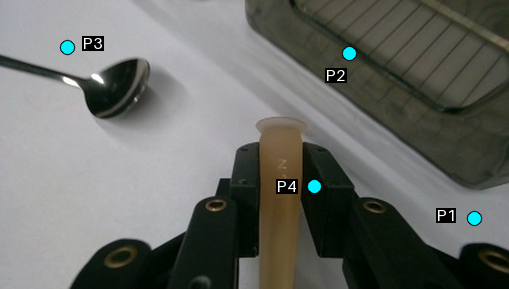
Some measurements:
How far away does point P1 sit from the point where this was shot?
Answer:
About 10.8 cm.
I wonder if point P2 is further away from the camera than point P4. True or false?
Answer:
True.
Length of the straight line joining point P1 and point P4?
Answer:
About 8.2 cm.
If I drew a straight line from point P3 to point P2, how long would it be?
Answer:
About 16.2 cm.
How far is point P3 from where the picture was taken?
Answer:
About 15.8 cm.
